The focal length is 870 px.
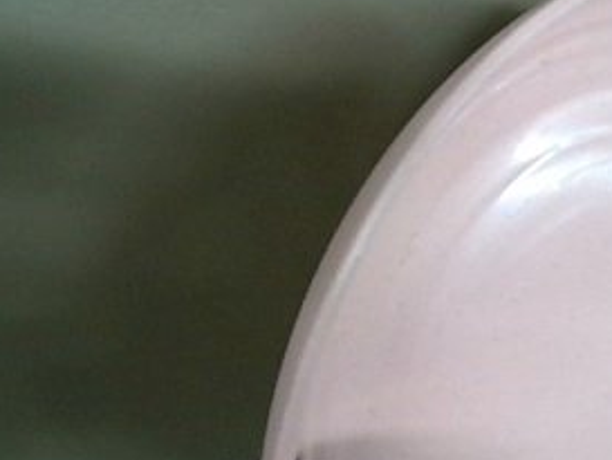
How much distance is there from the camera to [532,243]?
184 mm

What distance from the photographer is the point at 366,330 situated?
0.164 metres

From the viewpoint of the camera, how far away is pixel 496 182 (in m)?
0.174

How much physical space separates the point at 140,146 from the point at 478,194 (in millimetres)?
102

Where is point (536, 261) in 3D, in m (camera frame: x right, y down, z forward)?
(0.049, 0.007, 0.185)

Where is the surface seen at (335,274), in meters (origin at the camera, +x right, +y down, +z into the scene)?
(0.005, 0.008, 0.150)

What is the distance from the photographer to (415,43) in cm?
25.2

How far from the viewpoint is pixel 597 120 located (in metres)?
0.181

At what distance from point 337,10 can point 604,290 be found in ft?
0.347

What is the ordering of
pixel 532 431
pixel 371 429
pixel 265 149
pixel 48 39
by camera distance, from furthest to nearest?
1. pixel 265 149
2. pixel 48 39
3. pixel 532 431
4. pixel 371 429

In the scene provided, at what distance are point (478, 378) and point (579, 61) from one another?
0.069m

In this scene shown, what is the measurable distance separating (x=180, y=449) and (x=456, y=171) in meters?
0.145

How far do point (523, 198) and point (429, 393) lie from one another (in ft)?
0.147

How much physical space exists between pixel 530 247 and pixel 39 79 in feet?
0.420

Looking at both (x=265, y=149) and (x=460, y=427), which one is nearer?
(x=460, y=427)

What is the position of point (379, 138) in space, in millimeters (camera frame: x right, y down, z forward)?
(22, -28, 258)

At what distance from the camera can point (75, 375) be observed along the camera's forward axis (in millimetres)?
249

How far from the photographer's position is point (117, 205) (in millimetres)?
238

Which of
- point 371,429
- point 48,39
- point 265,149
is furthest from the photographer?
point 265,149

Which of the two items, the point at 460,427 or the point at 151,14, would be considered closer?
the point at 460,427

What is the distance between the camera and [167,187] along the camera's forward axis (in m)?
0.241

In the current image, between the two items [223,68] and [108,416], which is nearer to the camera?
[223,68]

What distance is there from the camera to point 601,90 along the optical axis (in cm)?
17.8
